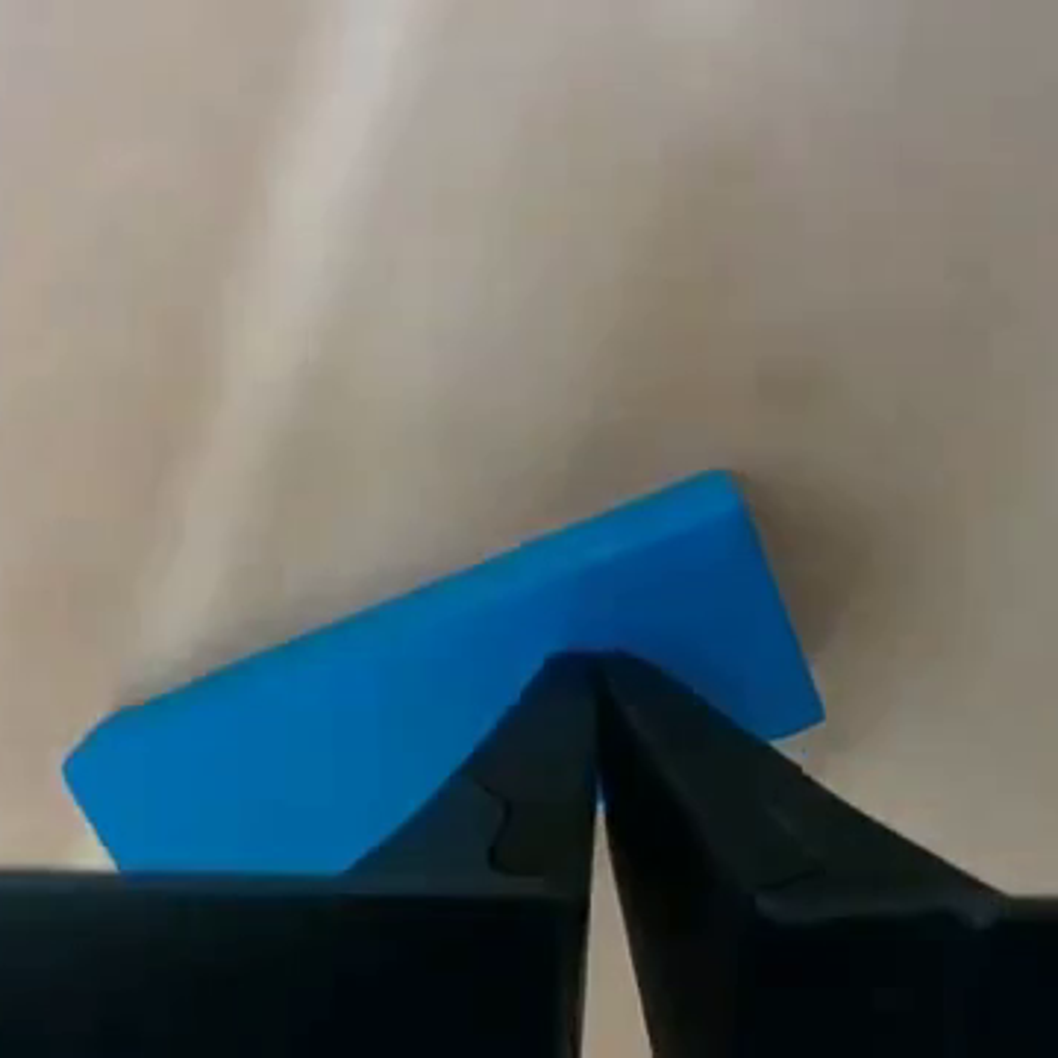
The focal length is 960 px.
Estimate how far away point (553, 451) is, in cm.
10.0
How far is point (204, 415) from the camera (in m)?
0.102
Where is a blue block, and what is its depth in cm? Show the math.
Position in the image: (268, 768)
Edge pixels: (113, 856), (776, 591)
Apparent span = √((776 − 113)² + (856 − 591)²) = 714 px
True span ≈ 8.3 cm
Depth = focal length × true span / apparent span = 960 × 8.3 / 714 = 11.2 cm
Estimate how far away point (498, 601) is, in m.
0.100
